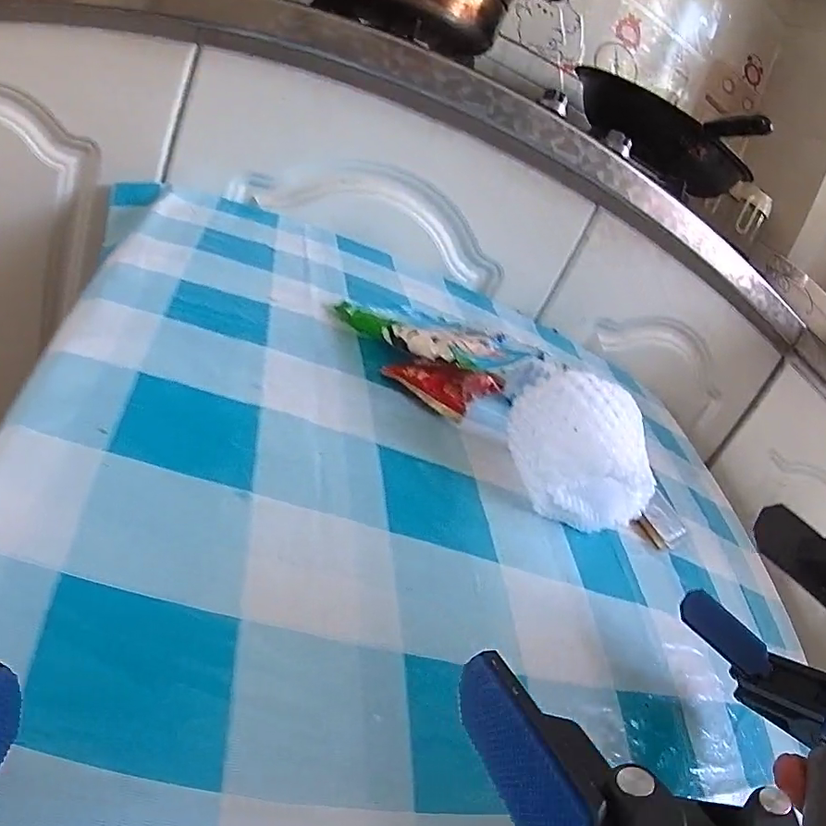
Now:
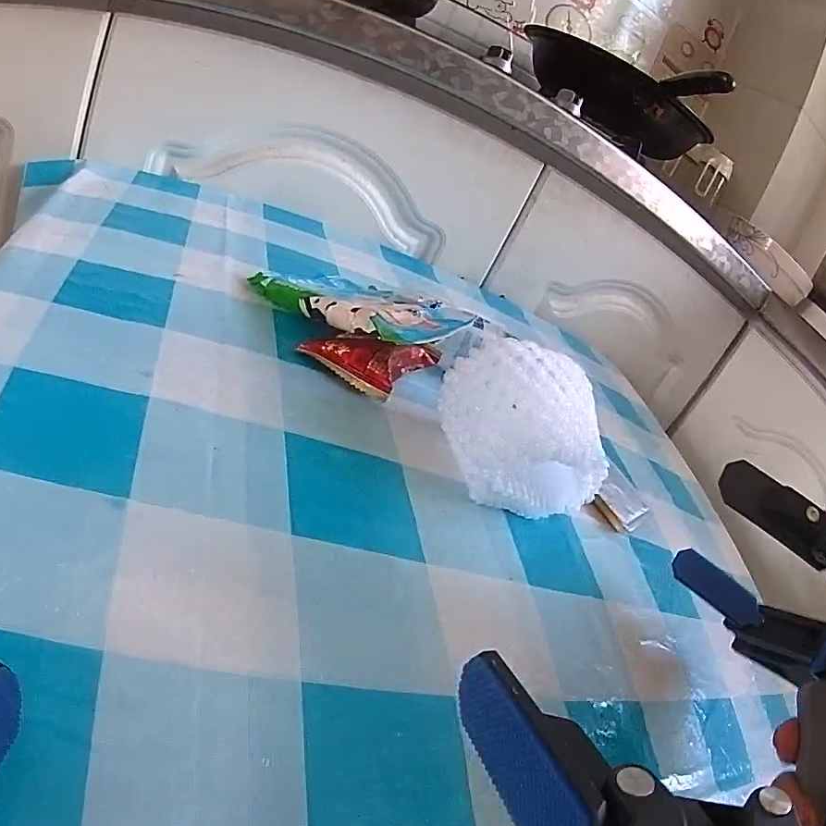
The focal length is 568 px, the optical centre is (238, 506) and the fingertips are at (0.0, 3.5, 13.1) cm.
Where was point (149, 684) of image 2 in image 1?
[278, 647]
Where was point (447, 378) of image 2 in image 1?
[515, 404]
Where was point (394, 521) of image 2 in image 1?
[471, 525]
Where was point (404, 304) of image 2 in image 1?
[475, 336]
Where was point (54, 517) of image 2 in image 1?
[188, 504]
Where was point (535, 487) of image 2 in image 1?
[590, 501]
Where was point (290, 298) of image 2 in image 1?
[373, 325]
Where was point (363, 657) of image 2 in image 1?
[451, 637]
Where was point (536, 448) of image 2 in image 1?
[594, 465]
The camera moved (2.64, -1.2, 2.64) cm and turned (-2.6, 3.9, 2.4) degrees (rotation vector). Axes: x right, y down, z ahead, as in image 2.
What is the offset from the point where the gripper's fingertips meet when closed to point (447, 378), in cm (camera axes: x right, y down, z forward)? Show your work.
In image 1: (515, 404)
Lens distortion: too large to triangulate
Depth by eye: about 24.5 cm
Right of the camera: about 9.6 cm
Down from the camera: about -5.9 cm
From the fingertips = (right, down, depth) - fingertips = (9.6, -5.9, 24.5) - (0.0, 3.5, 13.1) = (9.6, -9.4, 11.4) cm
If I closed now, would that point be between the fingertips? no
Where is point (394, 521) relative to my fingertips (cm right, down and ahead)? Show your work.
In image 1: (471, 525)
Lens distortion: too large to triangulate
Depth by eye: about 22.1 cm
Right of the camera = (x - centre x) * depth / focal length = (394 - 238) * 22.1 / 568 = 6.1 cm
Down from the camera = (y - centre y) * depth / focal length = (521 - 506) * 22.1 / 568 = 0.6 cm
From the fingertips = (right, down, depth) - fingertips = (6.1, 0.6, 22.1) - (0.0, 3.5, 13.1) = (6.1, -2.9, 9.0) cm
If I closed now, would that point be between the fingertips? no
